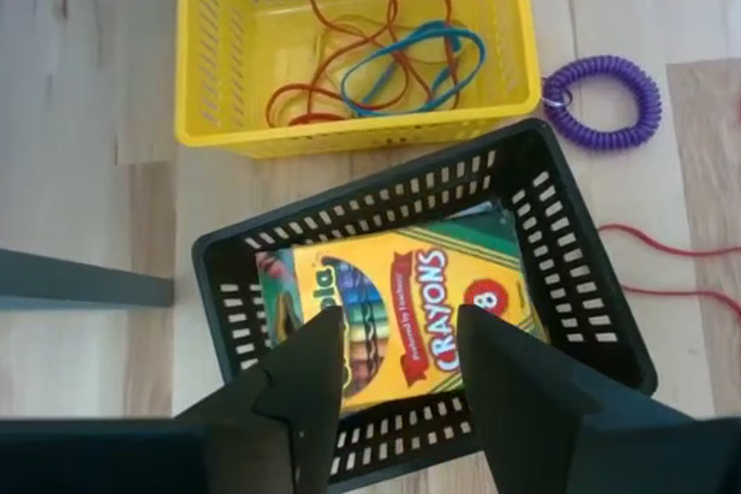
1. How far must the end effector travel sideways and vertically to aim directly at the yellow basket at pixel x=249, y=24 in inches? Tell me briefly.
2.9in to the left and 3.3in up, roughly.
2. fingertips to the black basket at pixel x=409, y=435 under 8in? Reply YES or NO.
YES
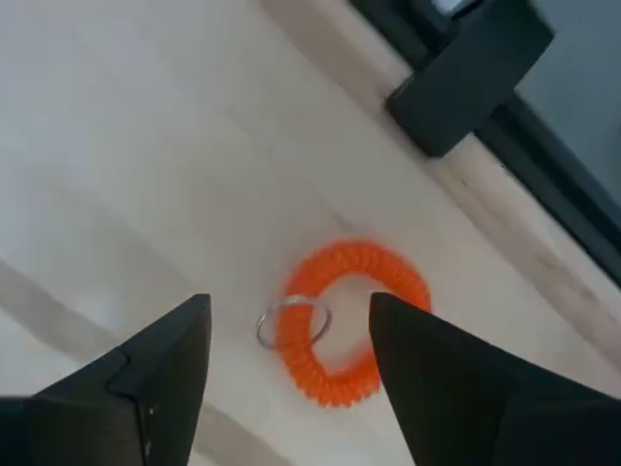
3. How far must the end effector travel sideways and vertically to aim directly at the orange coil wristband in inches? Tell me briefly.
0.8in to the right and 0.1in up, roughly.
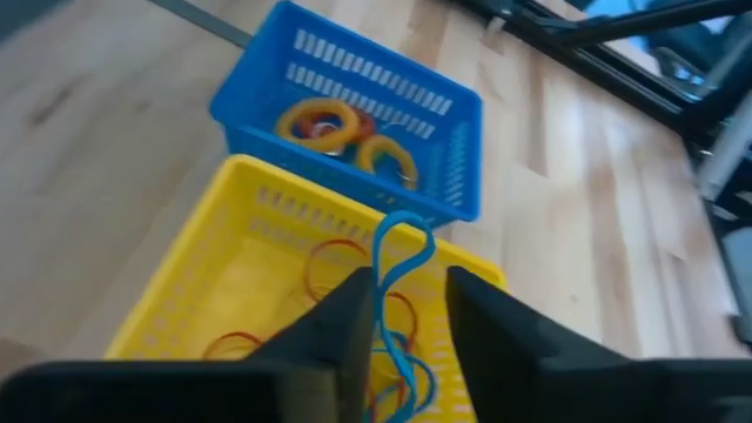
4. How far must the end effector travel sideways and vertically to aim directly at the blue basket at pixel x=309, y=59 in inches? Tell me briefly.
2.3in to the left and 2.7in up, roughly.
